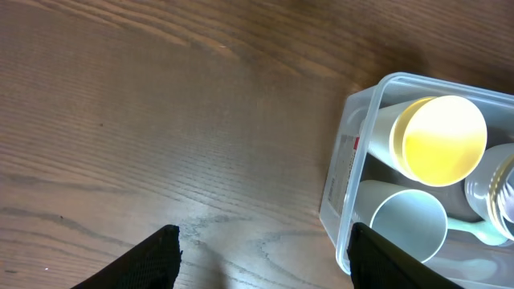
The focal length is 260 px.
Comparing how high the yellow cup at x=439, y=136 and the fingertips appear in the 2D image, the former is higher.
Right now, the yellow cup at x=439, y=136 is 0.22 m from the gripper tips.
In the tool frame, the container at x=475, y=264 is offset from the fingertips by 0.30 m to the right, 0.23 m down and 0.18 m forward.
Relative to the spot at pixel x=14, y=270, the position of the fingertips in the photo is higher.
